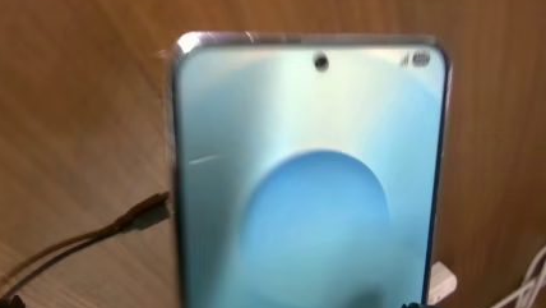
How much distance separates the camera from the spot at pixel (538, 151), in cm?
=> approximately 49.3 centimetres
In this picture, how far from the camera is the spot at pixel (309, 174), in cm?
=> approximately 10.1 centimetres
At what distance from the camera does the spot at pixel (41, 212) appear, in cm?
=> approximately 22.1 centimetres
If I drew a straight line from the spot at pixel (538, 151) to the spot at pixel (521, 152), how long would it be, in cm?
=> approximately 3.5 centimetres
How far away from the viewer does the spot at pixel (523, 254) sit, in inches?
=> approximately 26.3 inches
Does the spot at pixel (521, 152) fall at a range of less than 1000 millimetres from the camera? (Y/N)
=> Y
